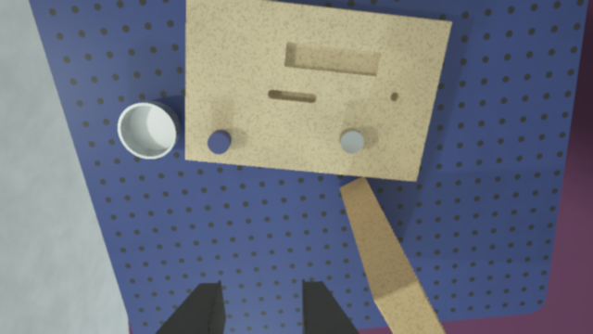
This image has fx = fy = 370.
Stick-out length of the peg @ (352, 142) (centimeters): 1.1 cm
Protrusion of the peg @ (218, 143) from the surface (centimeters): 1.2 cm
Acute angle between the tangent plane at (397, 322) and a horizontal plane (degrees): 0 degrees
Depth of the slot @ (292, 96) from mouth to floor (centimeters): 0.9 cm
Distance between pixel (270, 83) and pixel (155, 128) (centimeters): 10.6 cm
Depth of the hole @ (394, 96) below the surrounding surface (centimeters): 0.6 cm
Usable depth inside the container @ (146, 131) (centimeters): 1.6 cm
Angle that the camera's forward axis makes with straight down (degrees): 19 degrees
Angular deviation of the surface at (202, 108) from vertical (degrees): 90 degrees
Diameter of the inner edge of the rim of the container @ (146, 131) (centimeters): 4.2 cm
